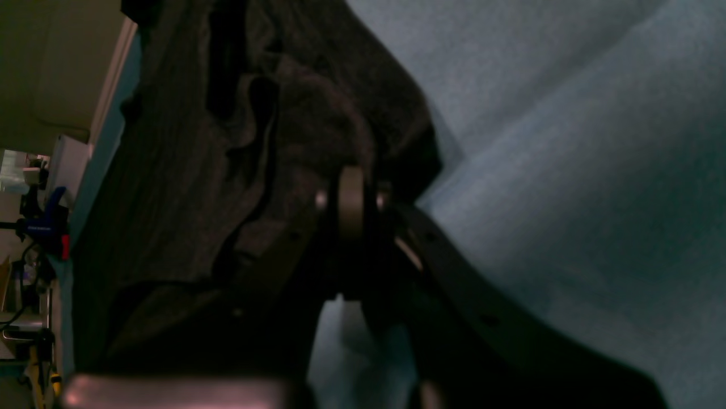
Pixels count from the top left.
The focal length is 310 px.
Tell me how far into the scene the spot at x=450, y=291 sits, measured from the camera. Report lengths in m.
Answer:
Somewhere near 0.064 m.
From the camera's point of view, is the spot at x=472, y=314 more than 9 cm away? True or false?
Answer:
False.
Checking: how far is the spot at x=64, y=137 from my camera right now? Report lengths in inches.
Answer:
Looks like 26.3 in.
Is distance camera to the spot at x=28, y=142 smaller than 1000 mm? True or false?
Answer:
True.
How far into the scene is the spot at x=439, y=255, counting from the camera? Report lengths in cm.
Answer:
Maybe 7.6 cm.
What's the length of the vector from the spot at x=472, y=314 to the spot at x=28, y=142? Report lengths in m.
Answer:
It's about 0.978 m.
